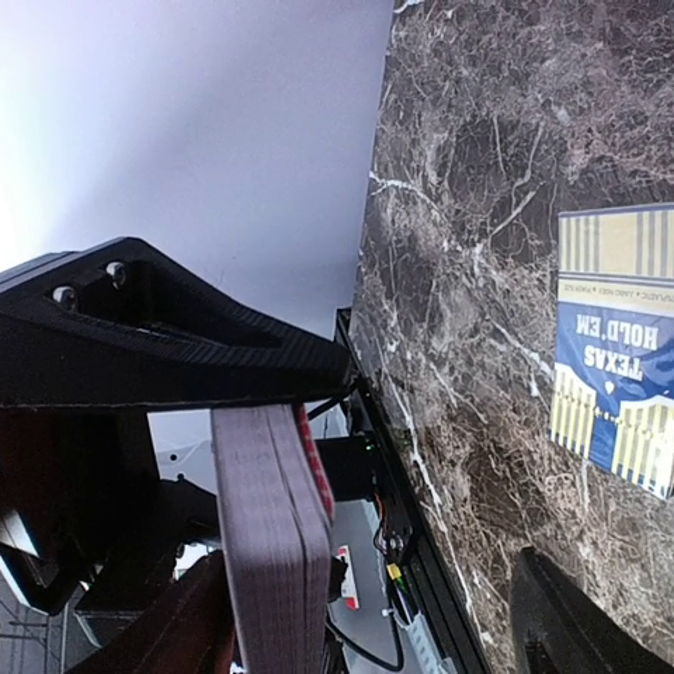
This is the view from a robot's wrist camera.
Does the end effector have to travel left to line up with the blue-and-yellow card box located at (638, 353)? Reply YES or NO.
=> NO
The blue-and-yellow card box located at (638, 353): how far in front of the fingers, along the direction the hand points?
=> 0.059 m
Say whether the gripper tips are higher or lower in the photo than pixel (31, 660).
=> higher
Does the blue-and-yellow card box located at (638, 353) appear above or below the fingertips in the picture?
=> above
